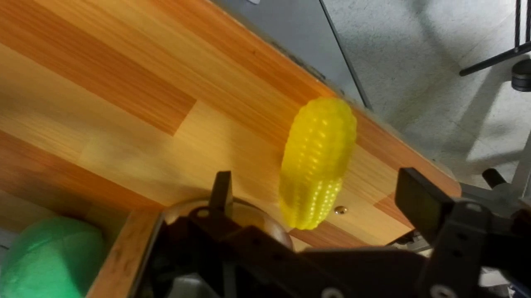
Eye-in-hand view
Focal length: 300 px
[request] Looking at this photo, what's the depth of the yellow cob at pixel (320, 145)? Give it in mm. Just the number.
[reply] 142
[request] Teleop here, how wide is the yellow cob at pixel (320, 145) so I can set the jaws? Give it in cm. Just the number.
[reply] 3.2
